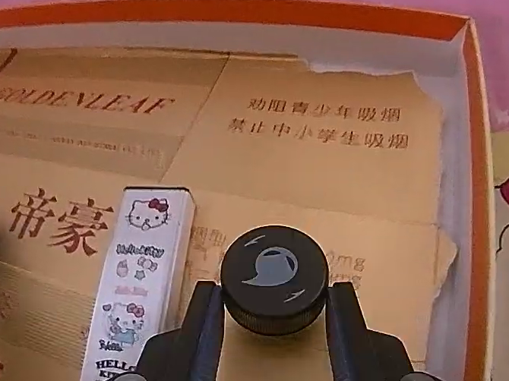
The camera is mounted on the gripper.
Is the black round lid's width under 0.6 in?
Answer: no
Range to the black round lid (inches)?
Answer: The camera is 4.8 in from the black round lid.
